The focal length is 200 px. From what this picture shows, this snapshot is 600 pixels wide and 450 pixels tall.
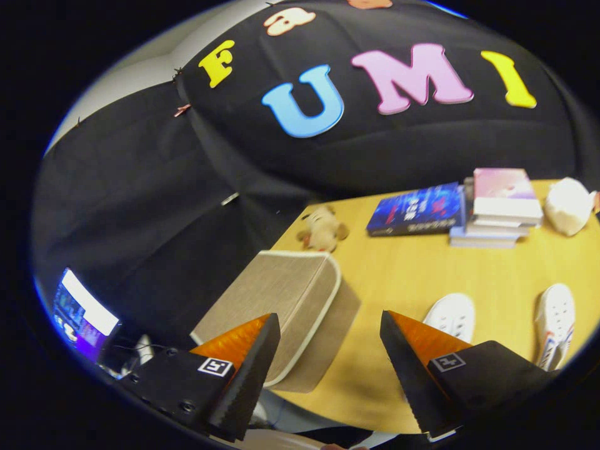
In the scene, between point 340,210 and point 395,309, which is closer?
point 395,309

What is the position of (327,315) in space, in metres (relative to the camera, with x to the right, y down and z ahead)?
(0.042, 0.173, 0.308)

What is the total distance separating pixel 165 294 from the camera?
81.0 cm

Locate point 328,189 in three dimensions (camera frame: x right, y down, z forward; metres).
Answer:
(0.130, -0.190, 0.940)

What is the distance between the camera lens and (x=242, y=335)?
0.350ft

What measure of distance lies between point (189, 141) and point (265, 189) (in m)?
0.597

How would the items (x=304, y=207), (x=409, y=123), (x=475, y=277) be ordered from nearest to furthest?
(x=475, y=277), (x=409, y=123), (x=304, y=207)

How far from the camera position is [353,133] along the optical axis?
2.264 feet

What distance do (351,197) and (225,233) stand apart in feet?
2.362

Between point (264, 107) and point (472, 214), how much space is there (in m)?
0.925

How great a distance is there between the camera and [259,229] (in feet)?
4.066

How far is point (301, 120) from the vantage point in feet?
2.478

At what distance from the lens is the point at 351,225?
2.266 feet

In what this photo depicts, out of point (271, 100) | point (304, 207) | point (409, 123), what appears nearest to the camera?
point (409, 123)

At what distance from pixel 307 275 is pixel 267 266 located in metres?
0.117

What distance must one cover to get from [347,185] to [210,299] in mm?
961

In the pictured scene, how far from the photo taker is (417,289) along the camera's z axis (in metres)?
0.345

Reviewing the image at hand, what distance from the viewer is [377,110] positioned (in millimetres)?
580

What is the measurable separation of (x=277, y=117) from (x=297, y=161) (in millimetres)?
259

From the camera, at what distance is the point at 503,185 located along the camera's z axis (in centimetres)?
30.9

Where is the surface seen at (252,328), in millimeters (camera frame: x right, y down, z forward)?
(-34, 77, 117)

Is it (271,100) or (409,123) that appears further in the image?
(271,100)
